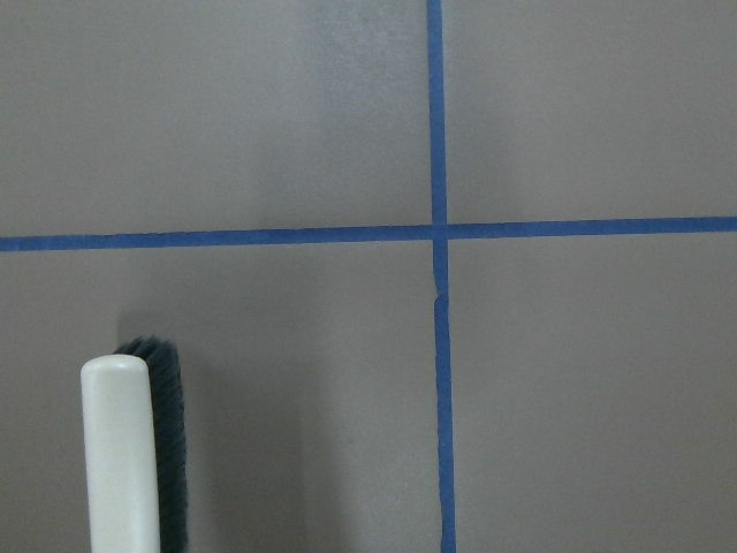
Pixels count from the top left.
(1) Tell me the distance from the viewpoint to the point at (513, 373). Use a full sentence.
Solution: The point at (513, 373) appears at a camera distance of 35.5 centimeters.
(2) If I'm looking through this camera, how far away is the point at (630, 74)? Use a full sentence.
Solution: The estimated depth of the point at (630, 74) from the camera is 35.6 centimeters.
(3) How far away does the point at (287, 24) sit from the point where this was shot? Use a full sentence.
Solution: Along the camera's viewing axis, the point at (287, 24) is 36.2 centimeters out.
(4) i need the depth for the point at (537, 319)
Use a full sentence.
Solution: Seen from the camera, the point at (537, 319) lies at a depth of 35.5 centimeters.
(5) Between the point at (513, 373) and the point at (287, 24), what's the distance? Use a full sentence.
Solution: The actual distance between the point at (513, 373) and the point at (287, 24) is close to 28.1 centimeters.
(6) Check: the point at (707, 387) nearer than 20 centimeters to camera?
Solution: No
(7) i need the depth for the point at (327, 282)
Tell me briefly.
Solution: The scene depth at the point at (327, 282) is 35.9 centimeters.
